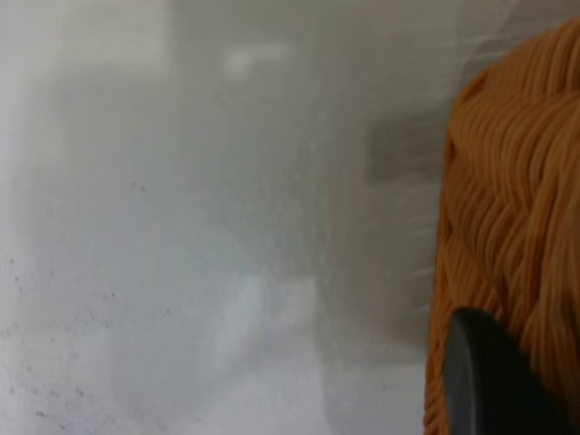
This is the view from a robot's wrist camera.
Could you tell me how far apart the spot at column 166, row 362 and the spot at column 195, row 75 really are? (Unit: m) 0.09 meters
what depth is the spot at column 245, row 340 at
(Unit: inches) 7 inches
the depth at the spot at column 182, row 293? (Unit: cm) 17 centimeters
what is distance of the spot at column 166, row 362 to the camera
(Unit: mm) 180 millimeters
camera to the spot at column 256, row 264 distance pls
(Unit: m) 0.17 meters
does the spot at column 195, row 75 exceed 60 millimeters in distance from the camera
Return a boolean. true
